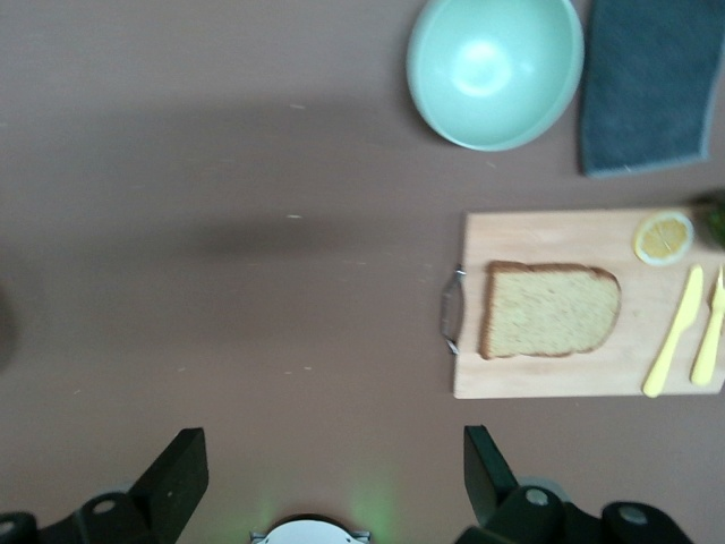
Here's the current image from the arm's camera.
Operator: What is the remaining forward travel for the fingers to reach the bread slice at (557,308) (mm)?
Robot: 316
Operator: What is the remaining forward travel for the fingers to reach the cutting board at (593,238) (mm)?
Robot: 301
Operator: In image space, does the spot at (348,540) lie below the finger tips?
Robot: yes
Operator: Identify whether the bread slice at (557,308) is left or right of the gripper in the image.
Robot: right
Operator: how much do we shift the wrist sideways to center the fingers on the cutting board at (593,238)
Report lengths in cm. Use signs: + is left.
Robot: -25.3
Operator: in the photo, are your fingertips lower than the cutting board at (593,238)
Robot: yes
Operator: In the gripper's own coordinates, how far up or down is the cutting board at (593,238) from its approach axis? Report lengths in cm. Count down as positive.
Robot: -6.2
